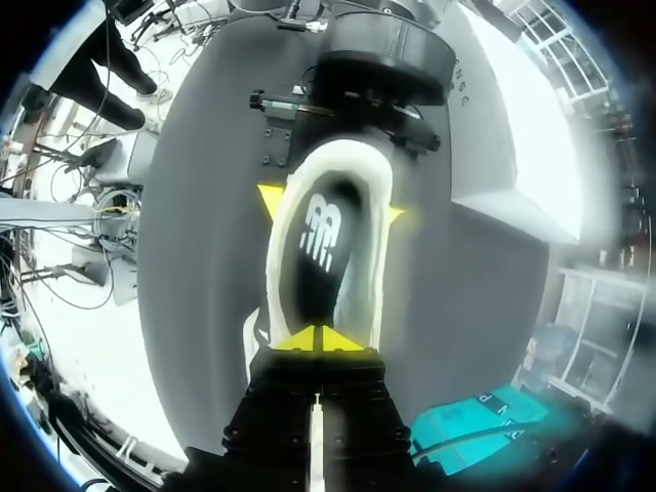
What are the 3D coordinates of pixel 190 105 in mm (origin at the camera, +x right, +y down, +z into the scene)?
(-163, -177, 189)

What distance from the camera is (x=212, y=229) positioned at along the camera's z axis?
0.664ft

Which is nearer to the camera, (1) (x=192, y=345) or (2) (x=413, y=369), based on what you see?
(1) (x=192, y=345)

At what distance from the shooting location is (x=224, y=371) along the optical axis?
21.1cm

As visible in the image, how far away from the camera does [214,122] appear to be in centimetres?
19.4

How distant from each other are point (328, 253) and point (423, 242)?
121 millimetres

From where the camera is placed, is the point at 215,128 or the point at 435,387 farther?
the point at 435,387

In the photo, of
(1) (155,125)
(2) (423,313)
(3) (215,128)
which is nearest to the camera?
(3) (215,128)

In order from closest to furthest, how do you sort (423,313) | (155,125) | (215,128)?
(215,128) < (423,313) < (155,125)

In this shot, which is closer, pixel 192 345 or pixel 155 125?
pixel 192 345

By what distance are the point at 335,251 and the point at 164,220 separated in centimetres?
19.2

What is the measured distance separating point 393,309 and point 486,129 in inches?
9.01

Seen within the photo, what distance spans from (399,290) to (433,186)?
128mm

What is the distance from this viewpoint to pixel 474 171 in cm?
18.3

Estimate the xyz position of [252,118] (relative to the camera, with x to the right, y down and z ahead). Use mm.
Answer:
(-75, -141, 199)

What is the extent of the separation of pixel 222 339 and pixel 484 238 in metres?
0.35

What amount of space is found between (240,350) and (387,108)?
0.875 feet

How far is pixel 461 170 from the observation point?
204 mm

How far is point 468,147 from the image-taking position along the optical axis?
188 millimetres

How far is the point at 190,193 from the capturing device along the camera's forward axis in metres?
0.20

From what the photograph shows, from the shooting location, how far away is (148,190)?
0.19m

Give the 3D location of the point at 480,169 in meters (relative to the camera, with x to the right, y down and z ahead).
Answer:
(0.168, -0.082, 0.173)

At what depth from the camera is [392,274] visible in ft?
0.73
